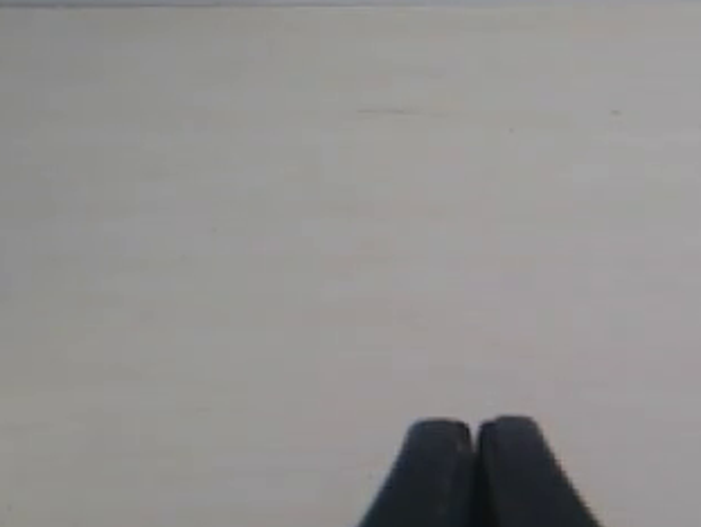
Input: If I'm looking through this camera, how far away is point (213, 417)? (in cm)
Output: 39.6 centimeters
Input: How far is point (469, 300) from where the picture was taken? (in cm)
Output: 43.7 centimeters
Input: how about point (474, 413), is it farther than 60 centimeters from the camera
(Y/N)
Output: N
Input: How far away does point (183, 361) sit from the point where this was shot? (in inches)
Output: 16.6 inches
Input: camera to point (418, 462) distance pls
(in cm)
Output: 10.5 centimeters
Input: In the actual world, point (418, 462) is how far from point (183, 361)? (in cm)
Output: 32.3 centimeters
